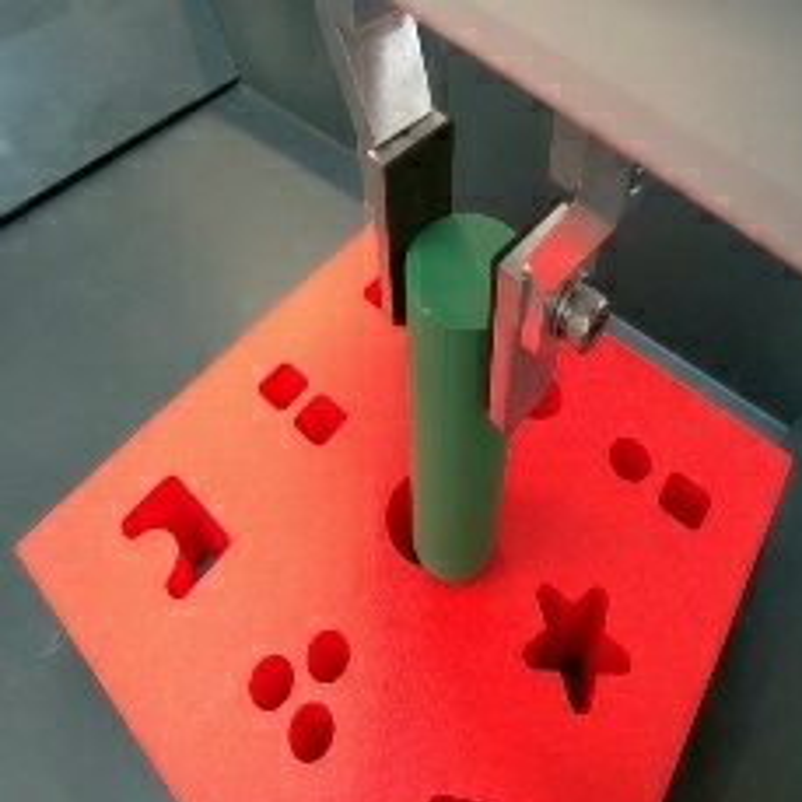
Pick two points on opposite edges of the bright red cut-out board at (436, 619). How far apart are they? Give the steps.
Real span ≈ 24.1 cm
Edge pixels: (95, 473), (687, 727)
Span in pixels = √((687 - 95)² + (727 - 473)²) = 644 px
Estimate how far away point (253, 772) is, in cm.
17.5
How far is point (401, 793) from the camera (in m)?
0.172
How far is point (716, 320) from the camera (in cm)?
30.6
